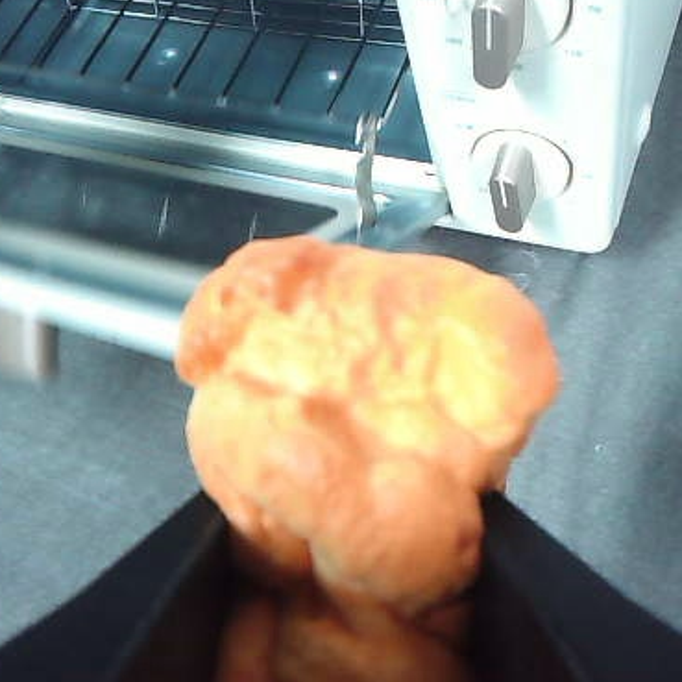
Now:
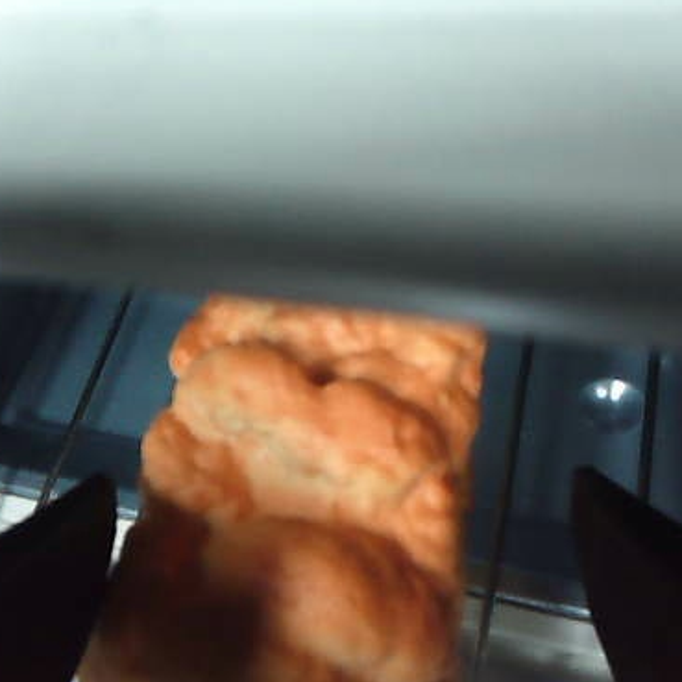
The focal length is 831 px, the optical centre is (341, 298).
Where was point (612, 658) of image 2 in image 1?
on the gripper
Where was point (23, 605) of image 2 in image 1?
on the gripper
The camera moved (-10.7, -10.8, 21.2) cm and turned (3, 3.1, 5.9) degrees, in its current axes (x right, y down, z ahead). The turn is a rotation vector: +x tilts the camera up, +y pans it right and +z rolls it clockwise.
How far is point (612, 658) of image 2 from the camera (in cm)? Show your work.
Match in image 1: it moves with the camera, so can't triangulate
Estimated depth ≈ 10.8 cm
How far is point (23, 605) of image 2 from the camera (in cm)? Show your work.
Match in image 1: it moves with the camera, so can't triangulate
Estimated depth ≈ 9.4 cm
